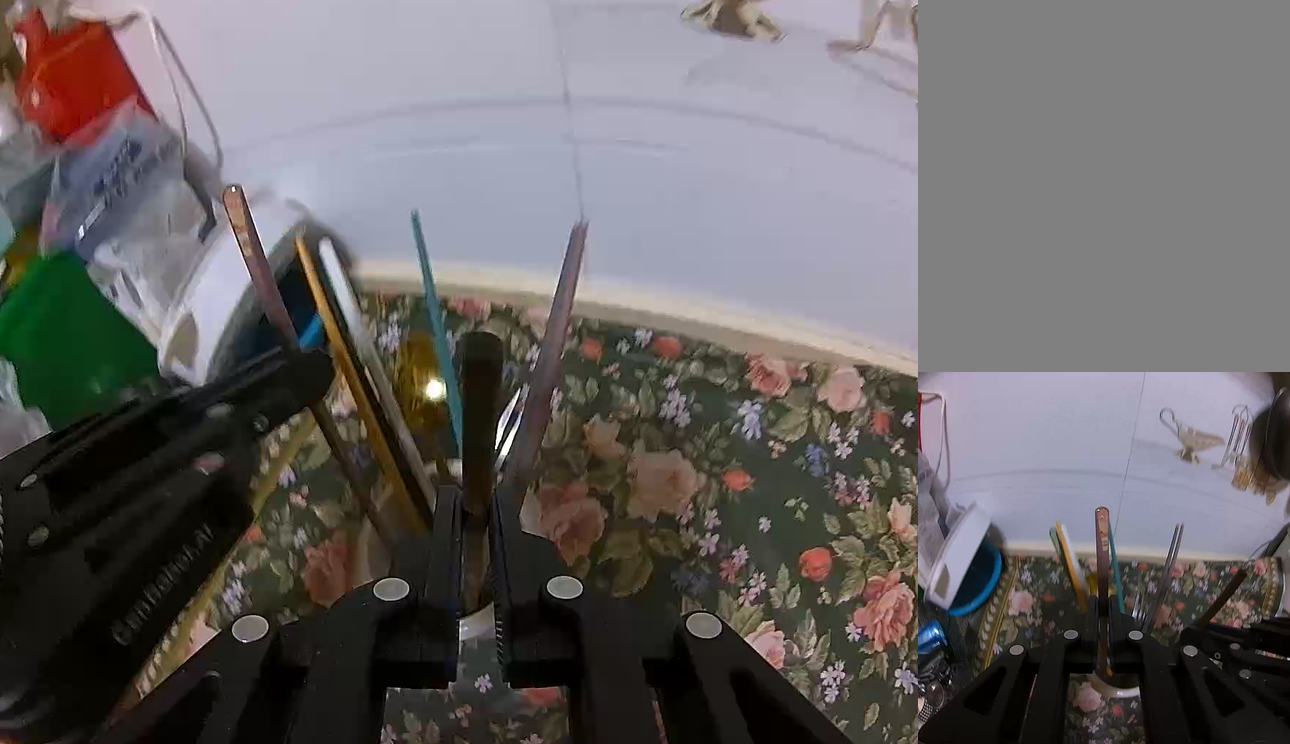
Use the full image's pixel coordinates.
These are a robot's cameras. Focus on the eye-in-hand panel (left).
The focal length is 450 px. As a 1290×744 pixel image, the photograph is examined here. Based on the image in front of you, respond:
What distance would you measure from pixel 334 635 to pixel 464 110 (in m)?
0.298

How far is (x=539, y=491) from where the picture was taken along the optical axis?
0.301m

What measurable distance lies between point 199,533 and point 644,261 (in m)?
0.317

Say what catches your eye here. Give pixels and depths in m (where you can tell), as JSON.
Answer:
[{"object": "dark floral cloth", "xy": [806, 493], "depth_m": 0.240}, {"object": "dark round-handled utensil", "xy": [481, 406], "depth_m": 0.084}, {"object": "red bag", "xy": [72, 79]}]

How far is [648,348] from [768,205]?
152mm

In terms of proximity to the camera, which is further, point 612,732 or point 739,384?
point 739,384

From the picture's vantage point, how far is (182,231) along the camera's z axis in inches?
13.39

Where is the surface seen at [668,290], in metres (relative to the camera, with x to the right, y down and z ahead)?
(0.159, -0.063, 0.314)

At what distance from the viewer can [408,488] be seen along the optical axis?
22.0 cm

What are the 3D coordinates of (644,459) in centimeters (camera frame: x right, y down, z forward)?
(13.1, 6.1, 29.3)

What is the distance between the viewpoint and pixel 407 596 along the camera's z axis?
6.9 centimetres

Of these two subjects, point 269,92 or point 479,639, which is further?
point 269,92

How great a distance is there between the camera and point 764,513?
0.243 metres

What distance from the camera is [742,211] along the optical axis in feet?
0.764

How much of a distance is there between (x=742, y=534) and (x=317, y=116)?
0.439m

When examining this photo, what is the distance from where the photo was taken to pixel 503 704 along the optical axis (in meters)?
0.218

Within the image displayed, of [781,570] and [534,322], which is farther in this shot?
[534,322]

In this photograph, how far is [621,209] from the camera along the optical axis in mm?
278
